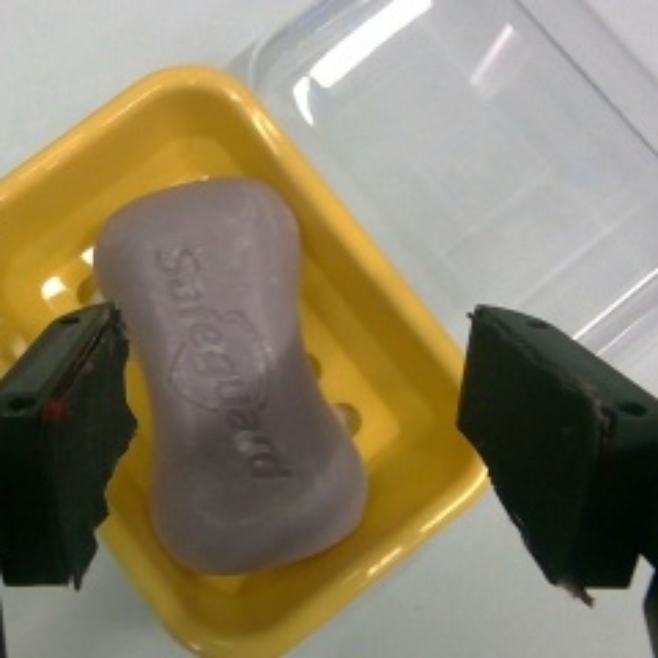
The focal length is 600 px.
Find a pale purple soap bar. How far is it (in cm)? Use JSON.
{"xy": [259, 483], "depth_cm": 12.6}
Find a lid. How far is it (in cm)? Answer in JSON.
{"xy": [549, 198], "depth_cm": 17.8}
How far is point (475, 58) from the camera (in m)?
0.183
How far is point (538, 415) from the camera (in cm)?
8.0
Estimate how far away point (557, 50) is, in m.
0.184
